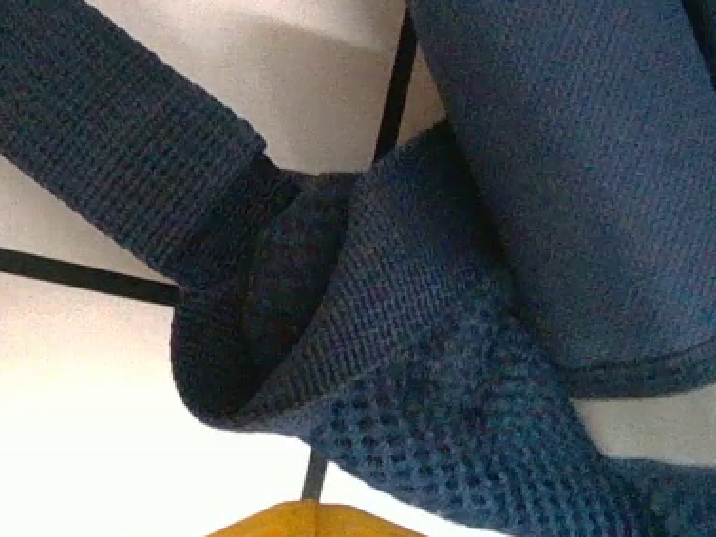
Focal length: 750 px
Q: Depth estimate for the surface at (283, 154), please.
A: 13.6 centimetres
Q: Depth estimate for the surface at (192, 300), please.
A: 11.3 centimetres
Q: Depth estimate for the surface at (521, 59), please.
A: 9.3 centimetres
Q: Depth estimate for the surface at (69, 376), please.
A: 12.4 centimetres
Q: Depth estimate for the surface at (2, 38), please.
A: 11.0 centimetres
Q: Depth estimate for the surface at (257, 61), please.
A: 13.4 centimetres
